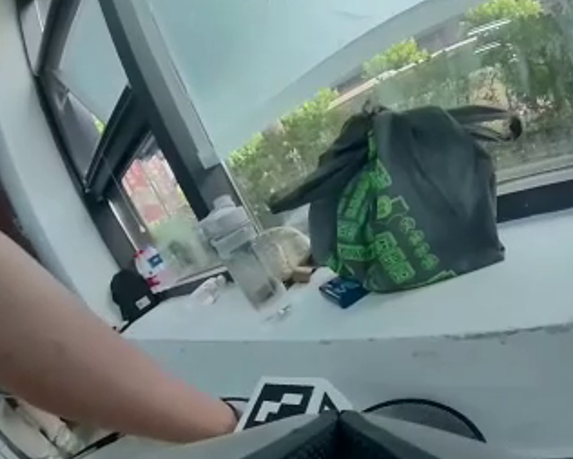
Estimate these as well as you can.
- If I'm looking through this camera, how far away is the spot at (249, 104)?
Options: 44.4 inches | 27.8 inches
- 27.8 inches
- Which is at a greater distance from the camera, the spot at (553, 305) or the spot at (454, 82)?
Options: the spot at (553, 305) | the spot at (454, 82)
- the spot at (454, 82)
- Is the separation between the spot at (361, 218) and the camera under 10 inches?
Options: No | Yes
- No
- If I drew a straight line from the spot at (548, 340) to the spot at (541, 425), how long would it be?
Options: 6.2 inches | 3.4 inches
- 6.2 inches
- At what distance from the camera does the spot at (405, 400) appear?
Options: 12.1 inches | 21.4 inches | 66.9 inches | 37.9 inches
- 12.1 inches
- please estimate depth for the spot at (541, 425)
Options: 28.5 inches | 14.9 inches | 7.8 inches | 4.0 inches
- 7.8 inches
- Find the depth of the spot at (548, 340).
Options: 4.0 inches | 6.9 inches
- 6.9 inches
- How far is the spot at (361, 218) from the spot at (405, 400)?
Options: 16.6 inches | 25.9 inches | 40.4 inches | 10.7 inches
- 10.7 inches
